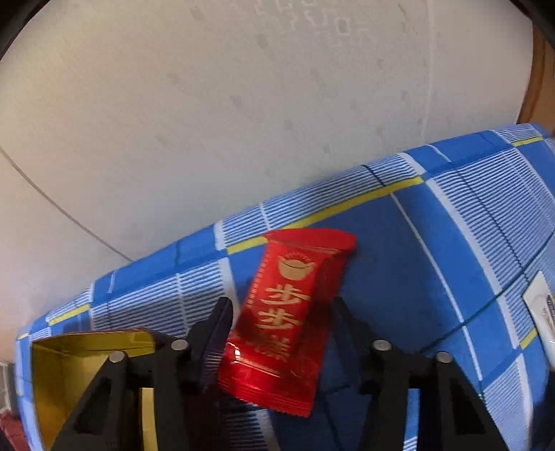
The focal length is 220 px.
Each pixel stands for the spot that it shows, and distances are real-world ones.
The point at (428, 333) and the point at (184, 414) are 121 mm apart.
Measured in 3D, the distance from the point at (466, 258) to the point at (156, 128) is 231 mm.
The straight-line distance between the point at (368, 274) and the point at (397, 311) is 28 mm.
